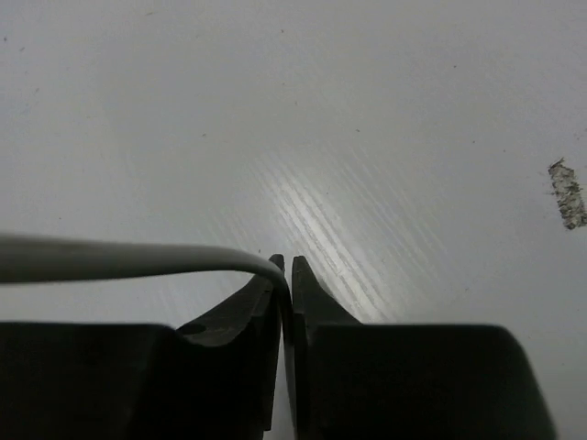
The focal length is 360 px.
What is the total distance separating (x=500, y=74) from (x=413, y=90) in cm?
4.2

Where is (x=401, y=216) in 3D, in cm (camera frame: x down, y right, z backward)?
(0.0, 4.5, -16.4)

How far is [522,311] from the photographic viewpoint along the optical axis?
0.461ft

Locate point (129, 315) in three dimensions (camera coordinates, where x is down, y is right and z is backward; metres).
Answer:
(0.049, -0.085, -0.177)

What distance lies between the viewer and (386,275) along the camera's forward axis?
6.16 inches

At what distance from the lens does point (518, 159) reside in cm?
16.1

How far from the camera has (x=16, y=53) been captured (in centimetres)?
26.8

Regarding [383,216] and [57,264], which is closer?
[57,264]

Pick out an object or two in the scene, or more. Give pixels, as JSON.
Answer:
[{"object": "cable", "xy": [137, 258]}]

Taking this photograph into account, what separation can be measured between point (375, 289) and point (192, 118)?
0.463 ft

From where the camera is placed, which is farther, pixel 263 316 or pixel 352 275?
pixel 352 275

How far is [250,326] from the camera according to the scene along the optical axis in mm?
76

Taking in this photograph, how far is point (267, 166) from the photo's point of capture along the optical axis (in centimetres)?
18.8

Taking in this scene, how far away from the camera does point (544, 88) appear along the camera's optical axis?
0.169 m

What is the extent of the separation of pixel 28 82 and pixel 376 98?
24.5cm

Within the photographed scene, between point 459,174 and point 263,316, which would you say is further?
point 459,174

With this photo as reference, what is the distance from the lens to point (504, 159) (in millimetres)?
162

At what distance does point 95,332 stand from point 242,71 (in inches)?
8.07
